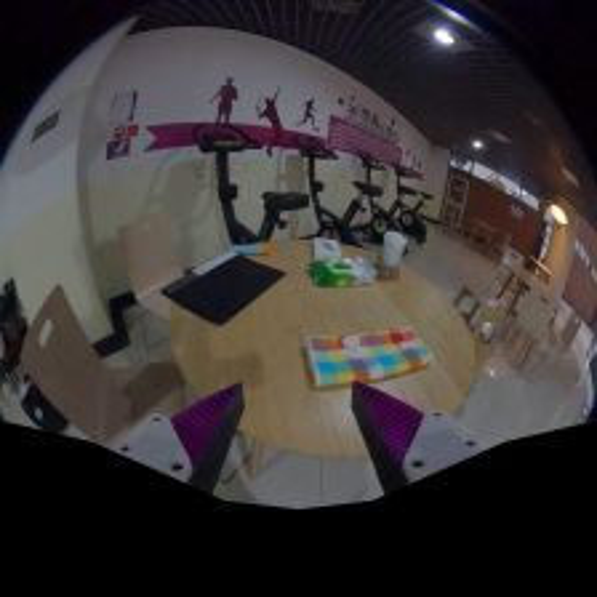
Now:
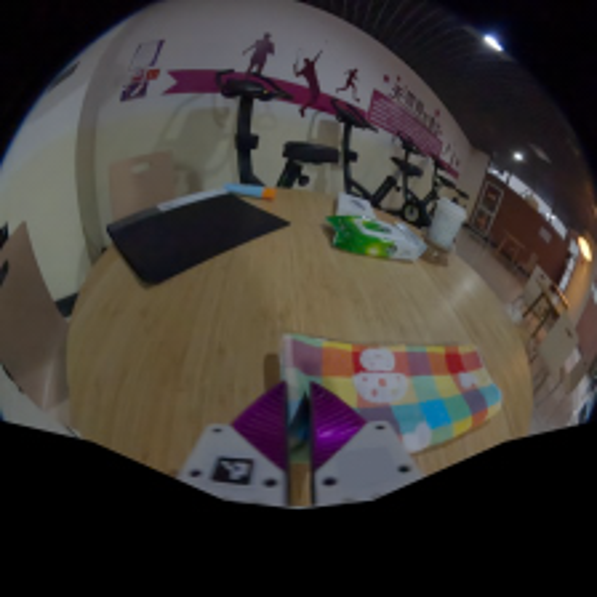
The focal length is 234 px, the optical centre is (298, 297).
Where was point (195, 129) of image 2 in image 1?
[179, 182]
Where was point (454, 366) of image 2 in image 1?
[396, 339]
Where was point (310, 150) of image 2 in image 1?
[286, 201]
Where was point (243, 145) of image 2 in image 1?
[225, 196]
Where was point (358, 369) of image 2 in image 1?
[342, 346]
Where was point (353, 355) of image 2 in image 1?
[338, 341]
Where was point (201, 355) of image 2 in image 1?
[265, 353]
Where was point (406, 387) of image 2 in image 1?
[368, 351]
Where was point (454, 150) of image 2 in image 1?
[414, 153]
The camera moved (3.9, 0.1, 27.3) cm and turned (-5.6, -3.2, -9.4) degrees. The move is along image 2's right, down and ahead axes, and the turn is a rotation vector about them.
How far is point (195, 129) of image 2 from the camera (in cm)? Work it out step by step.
In image 1: (179, 182)
Lens distortion: too large to triangulate
Depth: about 126.2 cm
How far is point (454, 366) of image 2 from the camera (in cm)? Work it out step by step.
In image 1: (396, 339)
Lens distortion: too large to triangulate
Depth: about 24.4 cm
